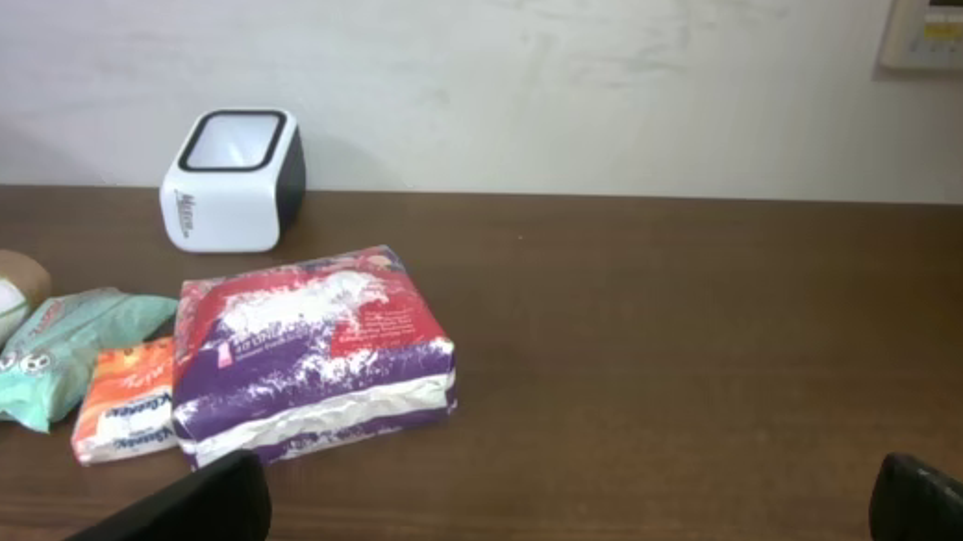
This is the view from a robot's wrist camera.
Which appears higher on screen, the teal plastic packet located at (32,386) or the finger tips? The teal plastic packet located at (32,386).
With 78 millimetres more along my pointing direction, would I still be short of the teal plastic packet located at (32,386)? Yes.
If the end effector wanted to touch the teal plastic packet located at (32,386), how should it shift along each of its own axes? 270 millimetres left / 110 millimetres down / 175 millimetres forward.
